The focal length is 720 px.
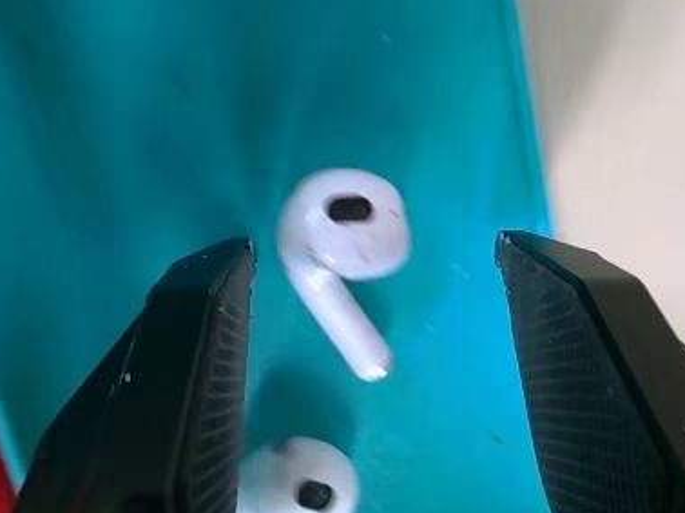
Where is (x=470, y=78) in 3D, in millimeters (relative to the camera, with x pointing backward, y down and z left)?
(-124, -31, -23)

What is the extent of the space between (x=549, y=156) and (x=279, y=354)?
0.06 metres

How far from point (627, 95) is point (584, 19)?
1.6cm

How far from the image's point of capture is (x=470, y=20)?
121 mm

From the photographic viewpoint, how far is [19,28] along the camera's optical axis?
0.11 m

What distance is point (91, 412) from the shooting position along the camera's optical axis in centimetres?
6.5

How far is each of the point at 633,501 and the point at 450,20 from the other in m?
0.08

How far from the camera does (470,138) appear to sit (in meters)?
0.13

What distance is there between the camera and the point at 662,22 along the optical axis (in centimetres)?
12.2

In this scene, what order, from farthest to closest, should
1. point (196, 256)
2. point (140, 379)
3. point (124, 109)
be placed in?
point (124, 109) → point (196, 256) → point (140, 379)

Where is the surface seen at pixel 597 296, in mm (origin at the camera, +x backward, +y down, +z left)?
(-74, 4, -26)

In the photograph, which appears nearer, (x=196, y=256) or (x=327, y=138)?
(x=196, y=256)

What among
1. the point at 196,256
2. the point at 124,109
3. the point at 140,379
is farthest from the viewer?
the point at 124,109

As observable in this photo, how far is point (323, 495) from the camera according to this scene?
12.6 centimetres

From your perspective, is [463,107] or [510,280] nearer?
[510,280]

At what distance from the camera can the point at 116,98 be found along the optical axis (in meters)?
0.12

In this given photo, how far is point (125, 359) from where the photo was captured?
69 millimetres

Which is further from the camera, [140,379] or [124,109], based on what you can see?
[124,109]

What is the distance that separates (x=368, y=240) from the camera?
0.11 m

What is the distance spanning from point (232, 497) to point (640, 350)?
48 millimetres

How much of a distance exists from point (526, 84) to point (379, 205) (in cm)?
3.6

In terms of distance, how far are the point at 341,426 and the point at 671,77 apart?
0.281 ft

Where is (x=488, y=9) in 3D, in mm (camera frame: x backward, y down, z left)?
(-121, -42, -25)
